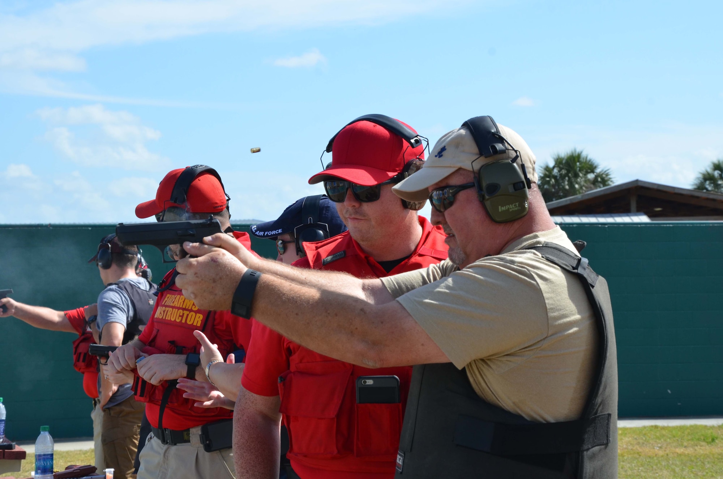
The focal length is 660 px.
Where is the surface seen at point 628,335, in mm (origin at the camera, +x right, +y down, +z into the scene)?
(3772, 1355, 9305)

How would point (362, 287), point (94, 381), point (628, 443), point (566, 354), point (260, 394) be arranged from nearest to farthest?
point (566, 354) < point (362, 287) < point (260, 394) < point (94, 381) < point (628, 443)

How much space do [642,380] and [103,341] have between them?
24.5ft

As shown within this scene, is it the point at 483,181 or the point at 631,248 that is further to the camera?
the point at 631,248

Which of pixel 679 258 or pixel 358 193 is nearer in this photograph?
pixel 358 193

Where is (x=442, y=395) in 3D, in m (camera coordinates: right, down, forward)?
(0.22, 0.43, 1.79)

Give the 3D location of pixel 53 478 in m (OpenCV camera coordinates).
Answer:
(-1.81, 1.41, 3.87)

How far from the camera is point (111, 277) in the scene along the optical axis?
218 inches

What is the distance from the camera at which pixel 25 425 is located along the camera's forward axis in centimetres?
842

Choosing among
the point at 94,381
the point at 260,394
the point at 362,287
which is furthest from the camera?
the point at 94,381

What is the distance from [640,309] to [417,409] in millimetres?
8410

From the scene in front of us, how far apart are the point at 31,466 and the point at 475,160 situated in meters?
7.54

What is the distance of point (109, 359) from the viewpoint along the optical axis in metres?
3.61

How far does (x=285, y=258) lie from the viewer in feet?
14.1

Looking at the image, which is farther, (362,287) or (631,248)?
(631,248)

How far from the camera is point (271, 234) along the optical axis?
4266 millimetres

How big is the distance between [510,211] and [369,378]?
744 mm

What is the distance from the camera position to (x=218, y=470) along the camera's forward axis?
131 inches

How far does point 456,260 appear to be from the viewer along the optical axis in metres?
2.01

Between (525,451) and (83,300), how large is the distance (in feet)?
26.5

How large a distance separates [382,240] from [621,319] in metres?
7.73

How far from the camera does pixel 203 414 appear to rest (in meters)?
3.36

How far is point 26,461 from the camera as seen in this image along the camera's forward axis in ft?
25.4
